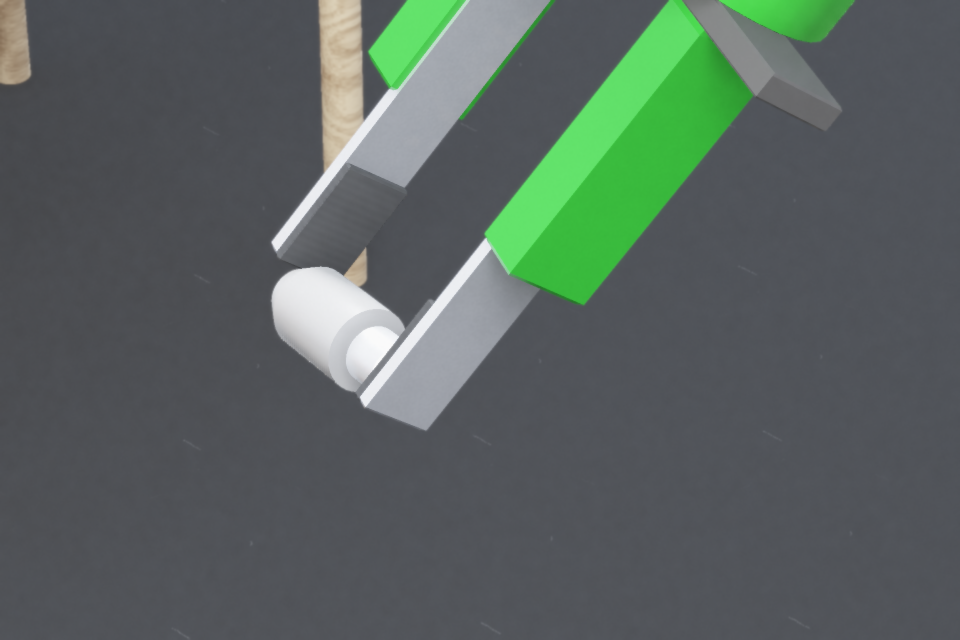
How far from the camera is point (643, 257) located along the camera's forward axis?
2692 mm

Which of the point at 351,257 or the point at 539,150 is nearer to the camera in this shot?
the point at 351,257

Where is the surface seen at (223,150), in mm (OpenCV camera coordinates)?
(-191, -126, 2807)

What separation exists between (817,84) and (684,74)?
0.026 meters

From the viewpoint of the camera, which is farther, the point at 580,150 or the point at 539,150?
the point at 539,150

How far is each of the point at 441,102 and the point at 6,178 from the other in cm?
201.4

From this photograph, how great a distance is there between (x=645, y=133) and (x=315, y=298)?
9.2 cm

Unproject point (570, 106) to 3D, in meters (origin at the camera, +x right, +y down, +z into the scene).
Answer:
(0.069, -0.162, 2.856)

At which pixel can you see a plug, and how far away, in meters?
(333, 324), 0.777 meters

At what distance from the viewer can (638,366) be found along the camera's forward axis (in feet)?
8.482

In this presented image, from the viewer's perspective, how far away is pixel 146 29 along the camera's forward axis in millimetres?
2948

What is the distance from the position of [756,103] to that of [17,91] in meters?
0.563

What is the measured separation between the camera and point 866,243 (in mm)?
2707

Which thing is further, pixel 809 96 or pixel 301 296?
pixel 301 296

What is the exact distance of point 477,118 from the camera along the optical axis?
9.326ft

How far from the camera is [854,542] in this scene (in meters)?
2.429

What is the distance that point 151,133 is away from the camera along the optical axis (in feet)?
9.271

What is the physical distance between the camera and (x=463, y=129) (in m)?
2.830
